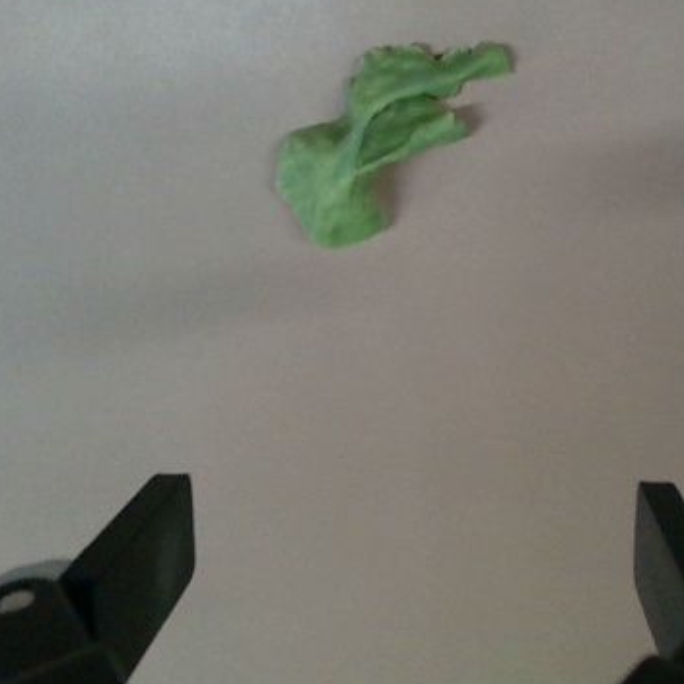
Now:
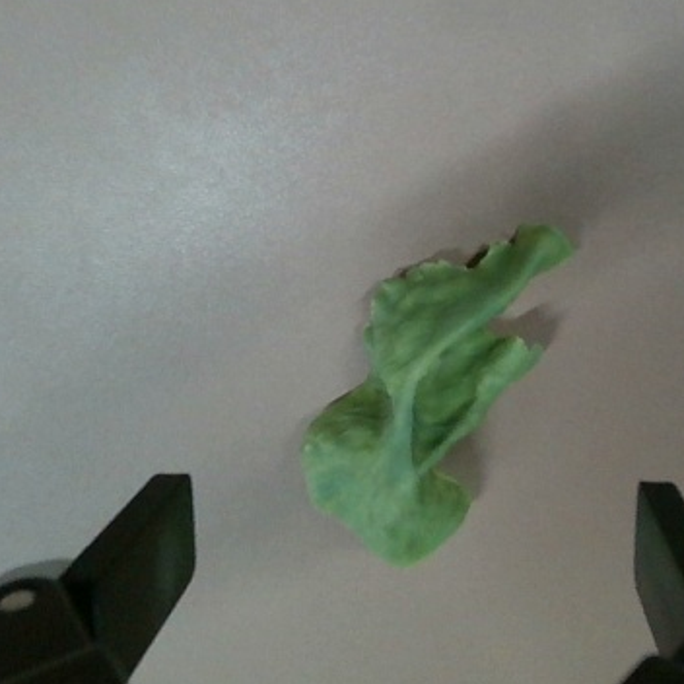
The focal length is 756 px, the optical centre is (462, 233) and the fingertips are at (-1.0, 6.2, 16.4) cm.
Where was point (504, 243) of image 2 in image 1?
[463, 50]
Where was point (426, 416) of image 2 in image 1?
[372, 143]
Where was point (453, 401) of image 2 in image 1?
[394, 140]
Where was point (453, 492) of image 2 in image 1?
[375, 208]
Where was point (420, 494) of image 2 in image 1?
[352, 191]
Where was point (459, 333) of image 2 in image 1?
[412, 90]
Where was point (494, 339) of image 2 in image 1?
[435, 111]
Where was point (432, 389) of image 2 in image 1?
[383, 129]
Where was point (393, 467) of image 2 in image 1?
[340, 165]
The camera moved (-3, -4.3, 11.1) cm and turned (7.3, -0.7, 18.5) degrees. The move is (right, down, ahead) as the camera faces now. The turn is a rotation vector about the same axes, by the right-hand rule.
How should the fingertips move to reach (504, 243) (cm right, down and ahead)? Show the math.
Match in image 1: (463, 50)
Lens distortion: small
With the camera's turn undone = (463, 50) rotated by (-7.3, 0.7, -18.5) degrees = (430, 155)
Disparity in y = 155 - 243 = -88 px
Pixels from centre = 155 - 233 = -78 px
Depth = (focal length · move down - pixels from centre · move ahead) / disparity = (756 · (-4.3) - (-78) · 11.1) / (-88) = (-3250.8 - (-865.8)) / (-88) = -2385 / (-88) = 27.1 cm
Right of the camera = (x - centre x) · depth / focal length = (504 - 462) · 27.1 / 756 = 1.5 cm
Down from the camera = (y - centre y) · depth / focal length = (243 - 233) · 27.1 / 756 = 0.4 cm
From the fingertips = (right, down, depth) - fingertips = (1.5, 0.4, 27.1) - (-1.0, 6.2, 16.4) = (2.5, -5.8, 10.7) cm
Between the fingers? no
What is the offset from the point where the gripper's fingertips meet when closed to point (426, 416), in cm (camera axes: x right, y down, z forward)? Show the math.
Match in image 1: (372, 143)
Lens distortion: small
With the camera's turn undone = (372, 143) rotated by (-7.3, 0.7, -18.5) degrees = (373, 270)
Disparity in y = 270 - 416 = -146 px
Pixels from centre = 270 - 233 = 37 px
Depth = (focal length · move down - pixels from centre · move ahead) / disparity = (756 · (-4.3) - 37 · 11.1) / (-146) = (-3250.8 - 410.7) / (-146) = -3661.5 / (-146) = 25.1 cm
Right of the camera = (x - centre x) · depth / focal length = (426 - 462) · 25.1 / 756 = -1.2 cm
Down from the camera = (y - centre y) · depth / focal length = (416 - 233) · 25.1 / 756 = 6.1 cm
From the fingertips = (right, down, depth) - fingertips = (-1.2, 6.1, 25.1) - (-1.0, 6.2, 16.4) = (-0.2, -0.1, 8.7) cm
Between the fingers? no
